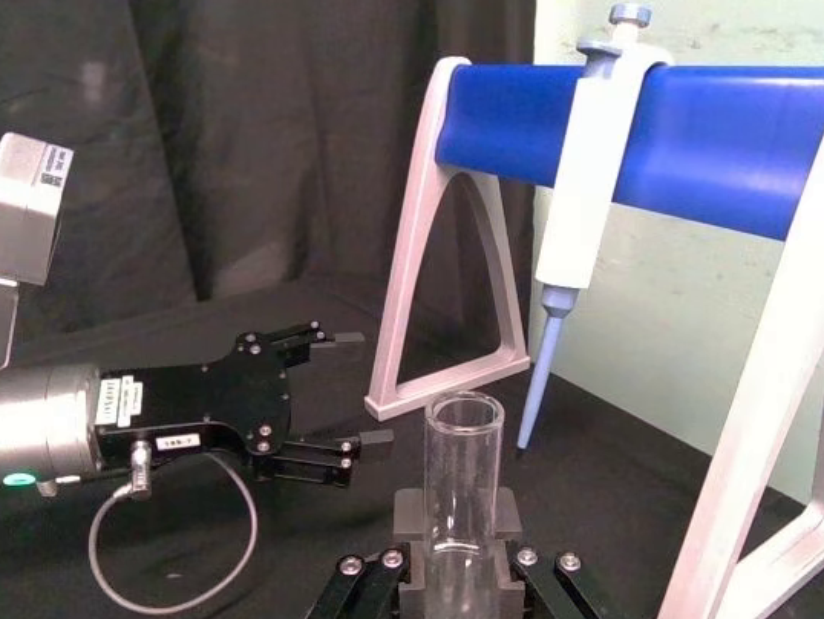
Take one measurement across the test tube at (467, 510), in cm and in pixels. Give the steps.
Physical size ≈ 1.6 cm
Edge pixels: (425, 510), (493, 510)
Size in the image = 493 - 425 = 68 px
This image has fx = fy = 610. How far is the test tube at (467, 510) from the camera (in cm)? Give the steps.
Distance from the camera = focal length · physical size / size in the image = 610 · 1.6 / 68 = 14.4 cm
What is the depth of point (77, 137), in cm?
60.8
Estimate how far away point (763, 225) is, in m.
0.255
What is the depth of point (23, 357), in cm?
62.7
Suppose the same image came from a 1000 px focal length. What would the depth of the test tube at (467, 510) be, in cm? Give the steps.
Distance from the camera = focal length · physical size / size in the image = 1000 · 1.6 / 68 = 23.5 cm
